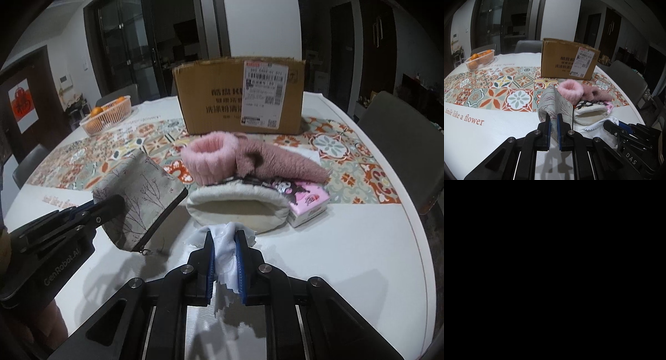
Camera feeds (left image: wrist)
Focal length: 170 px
The estimated depth of the cream fleece-lined pouch at (236,208) from the camera is 18 cm.
Seen from the camera, of the pink tissue pack at (308,205) and the spot at (284,133) the further one is the spot at (284,133).
The depth at the white cloth at (226,255) is 11 cm.
